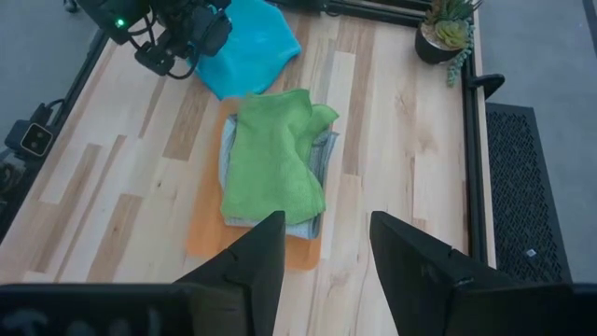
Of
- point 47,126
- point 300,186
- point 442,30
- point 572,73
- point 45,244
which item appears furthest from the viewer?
point 572,73

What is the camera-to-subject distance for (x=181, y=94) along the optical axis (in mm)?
564

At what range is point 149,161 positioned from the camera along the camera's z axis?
512 mm

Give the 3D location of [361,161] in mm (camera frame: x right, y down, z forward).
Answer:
(110, -15, 541)

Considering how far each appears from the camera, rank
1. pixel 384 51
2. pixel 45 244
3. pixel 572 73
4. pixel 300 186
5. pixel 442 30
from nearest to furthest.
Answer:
pixel 300 186 → pixel 45 244 → pixel 442 30 → pixel 384 51 → pixel 572 73

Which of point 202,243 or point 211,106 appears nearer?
point 202,243

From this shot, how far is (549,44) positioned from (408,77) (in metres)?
1.926

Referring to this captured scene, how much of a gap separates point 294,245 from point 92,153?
37.6cm

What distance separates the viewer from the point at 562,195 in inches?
58.25

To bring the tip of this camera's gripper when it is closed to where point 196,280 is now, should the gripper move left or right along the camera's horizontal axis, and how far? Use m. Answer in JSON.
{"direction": "left", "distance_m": 0.031}

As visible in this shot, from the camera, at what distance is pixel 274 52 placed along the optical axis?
597 mm

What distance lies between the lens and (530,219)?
805 millimetres

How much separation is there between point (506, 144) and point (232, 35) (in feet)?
2.711

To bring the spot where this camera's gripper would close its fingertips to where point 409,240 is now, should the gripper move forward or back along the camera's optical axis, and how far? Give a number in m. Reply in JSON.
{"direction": "back", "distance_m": 0.030}

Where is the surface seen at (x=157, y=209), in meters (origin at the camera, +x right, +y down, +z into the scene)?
(-0.230, 0.065, 0.484)

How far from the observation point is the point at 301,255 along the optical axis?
46.9 cm

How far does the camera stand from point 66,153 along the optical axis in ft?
1.666

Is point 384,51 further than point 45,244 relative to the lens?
Yes

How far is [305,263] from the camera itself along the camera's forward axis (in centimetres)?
46.5

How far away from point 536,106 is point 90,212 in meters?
2.094

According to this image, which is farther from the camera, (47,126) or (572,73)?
(572,73)

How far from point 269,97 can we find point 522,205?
779mm

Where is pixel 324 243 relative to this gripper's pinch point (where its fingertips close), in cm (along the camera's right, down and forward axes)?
(2.8, 10.0, 37.6)

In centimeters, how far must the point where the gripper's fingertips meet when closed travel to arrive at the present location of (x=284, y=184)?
31.5

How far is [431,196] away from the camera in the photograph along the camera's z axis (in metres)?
0.525

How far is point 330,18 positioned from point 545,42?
6.423 feet

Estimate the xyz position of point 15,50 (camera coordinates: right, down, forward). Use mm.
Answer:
(-1400, -583, 1473)
